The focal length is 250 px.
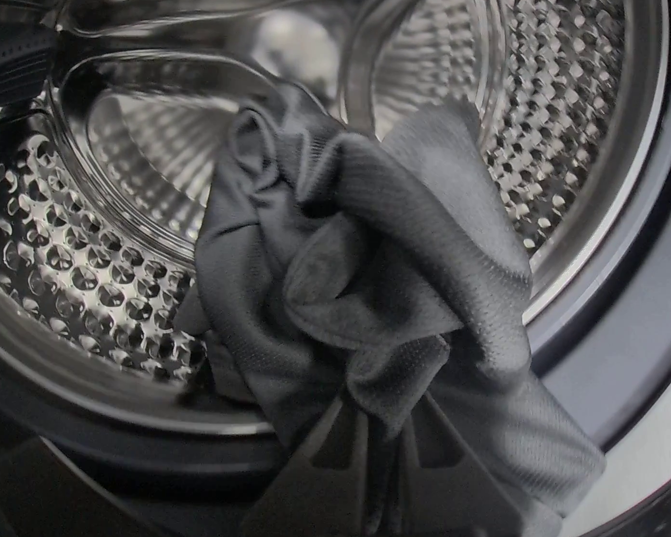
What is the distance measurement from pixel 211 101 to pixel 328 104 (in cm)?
10.4

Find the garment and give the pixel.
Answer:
[367,259]

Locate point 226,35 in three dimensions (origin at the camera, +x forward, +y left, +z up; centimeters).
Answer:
(14.3, 9.6, 17.9)

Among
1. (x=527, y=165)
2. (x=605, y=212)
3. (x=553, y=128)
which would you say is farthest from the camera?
(x=527, y=165)

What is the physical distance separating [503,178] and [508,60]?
0.144 meters

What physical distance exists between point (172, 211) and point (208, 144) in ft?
0.280

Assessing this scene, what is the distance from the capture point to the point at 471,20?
178 millimetres

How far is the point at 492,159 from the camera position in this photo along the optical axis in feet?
0.799

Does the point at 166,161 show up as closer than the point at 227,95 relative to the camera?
No

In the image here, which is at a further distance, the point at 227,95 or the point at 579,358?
the point at 227,95

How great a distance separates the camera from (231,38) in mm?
145

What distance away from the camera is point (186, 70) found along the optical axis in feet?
0.507

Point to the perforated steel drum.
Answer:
[60, 259]

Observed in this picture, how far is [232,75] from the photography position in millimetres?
160

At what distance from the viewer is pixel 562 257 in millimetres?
105

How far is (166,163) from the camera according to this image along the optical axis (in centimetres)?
21.9

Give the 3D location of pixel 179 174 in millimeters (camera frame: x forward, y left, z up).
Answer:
(229, 164, 91)

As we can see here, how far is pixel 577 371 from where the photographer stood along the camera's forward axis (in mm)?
80

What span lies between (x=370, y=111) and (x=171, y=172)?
20.9 cm
